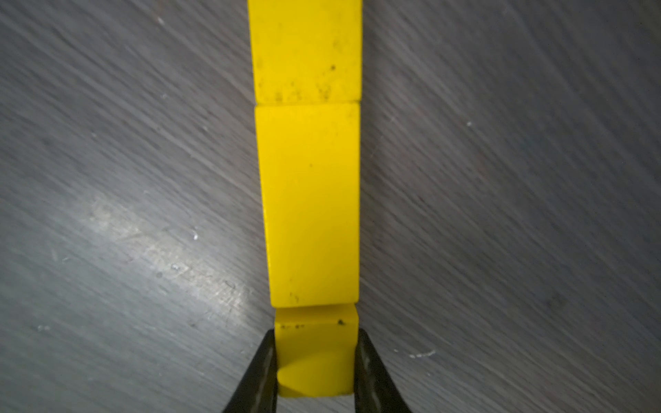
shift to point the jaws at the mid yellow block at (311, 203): left: 0.3 cm / up: 5.7 cm
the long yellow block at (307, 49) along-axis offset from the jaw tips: 1.1 cm
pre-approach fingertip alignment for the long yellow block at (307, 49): left: 0.4 cm / up: 9.6 cm
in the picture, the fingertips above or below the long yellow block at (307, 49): below
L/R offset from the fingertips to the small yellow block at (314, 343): left: 0.3 cm
